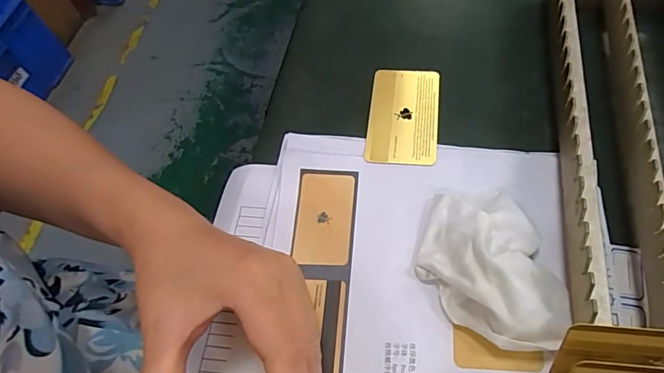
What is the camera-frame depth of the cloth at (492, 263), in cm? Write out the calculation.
Edge pixels: (434, 195), (553, 352)
Actual size across the line of sight: about 11.4 cm
Size in the image = sqrt((553 - 434)^2 + (352 - 195)^2) = 197 px
Focal length: about 440 px
Depth = focal length * actual size / size in the image = 440 * 11.4 / 197 = 25.5 cm
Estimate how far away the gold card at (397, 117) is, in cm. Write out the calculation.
Edge pixels: (401, 70), (401, 165)
Actual size across the line of sight: about 6.9 cm
Size in the image = 165 - 70 = 95 px
Depth = focal length * actual size / size in the image = 440 * 6.9 / 95 = 32.0 cm
